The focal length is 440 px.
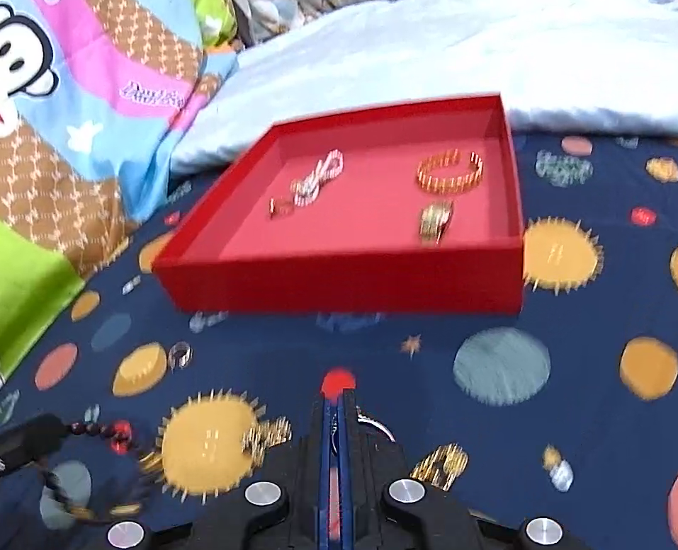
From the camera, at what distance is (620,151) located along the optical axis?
13.31 inches

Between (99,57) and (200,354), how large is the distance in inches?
23.57

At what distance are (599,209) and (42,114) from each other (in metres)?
0.65

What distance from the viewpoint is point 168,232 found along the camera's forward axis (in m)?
0.43

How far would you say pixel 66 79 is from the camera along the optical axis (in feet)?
1.71

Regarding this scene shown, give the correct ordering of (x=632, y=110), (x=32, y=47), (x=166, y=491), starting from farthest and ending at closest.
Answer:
1. (x=32, y=47)
2. (x=632, y=110)
3. (x=166, y=491)

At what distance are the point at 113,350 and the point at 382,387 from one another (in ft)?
0.71

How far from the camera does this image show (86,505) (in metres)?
0.20

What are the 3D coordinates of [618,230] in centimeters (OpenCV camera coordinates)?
(19.4, -3.4, 26.0)

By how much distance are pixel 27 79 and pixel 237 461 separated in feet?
1.94

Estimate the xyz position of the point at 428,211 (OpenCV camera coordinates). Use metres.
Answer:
(0.064, -0.046, 0.307)

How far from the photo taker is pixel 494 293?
225 mm

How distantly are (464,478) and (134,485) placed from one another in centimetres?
17.7

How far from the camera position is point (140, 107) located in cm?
58.4

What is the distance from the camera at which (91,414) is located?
259 millimetres

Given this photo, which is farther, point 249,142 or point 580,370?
point 249,142

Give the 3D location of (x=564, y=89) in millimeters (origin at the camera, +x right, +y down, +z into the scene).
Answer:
(236, -198, 388)

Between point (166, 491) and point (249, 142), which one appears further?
point (249, 142)

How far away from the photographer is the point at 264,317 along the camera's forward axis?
287 mm

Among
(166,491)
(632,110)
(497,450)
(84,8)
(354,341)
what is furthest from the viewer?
(84,8)

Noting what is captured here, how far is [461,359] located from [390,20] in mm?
911

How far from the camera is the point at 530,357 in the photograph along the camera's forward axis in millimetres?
209

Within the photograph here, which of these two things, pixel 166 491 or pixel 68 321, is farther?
pixel 68 321
